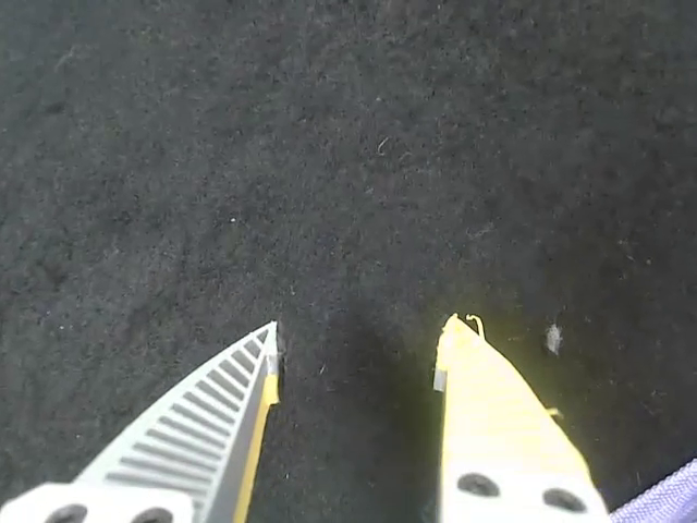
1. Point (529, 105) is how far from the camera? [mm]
159
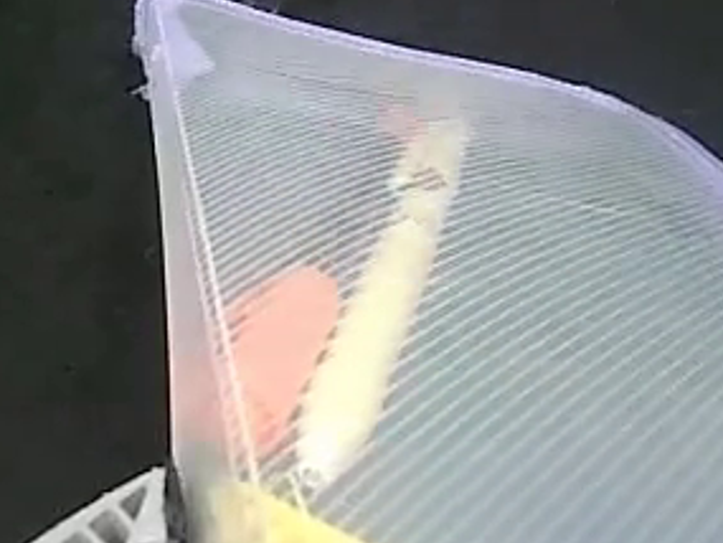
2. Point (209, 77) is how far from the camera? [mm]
263
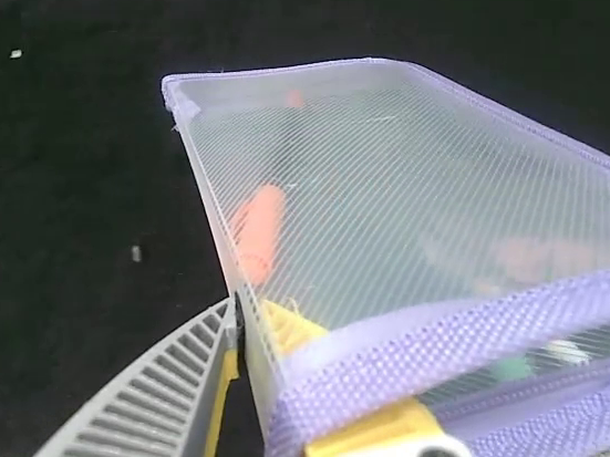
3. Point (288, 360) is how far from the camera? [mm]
95
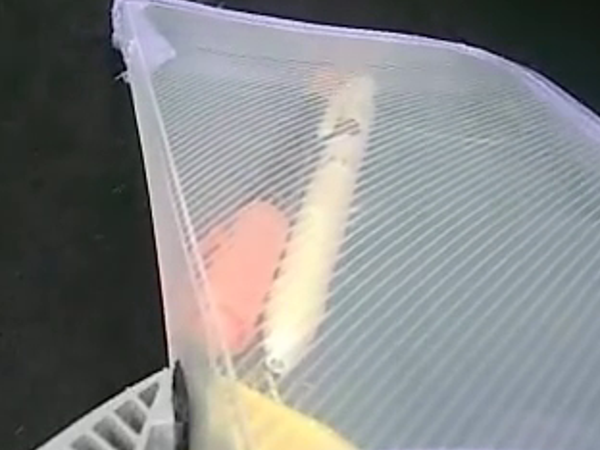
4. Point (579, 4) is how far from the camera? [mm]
299
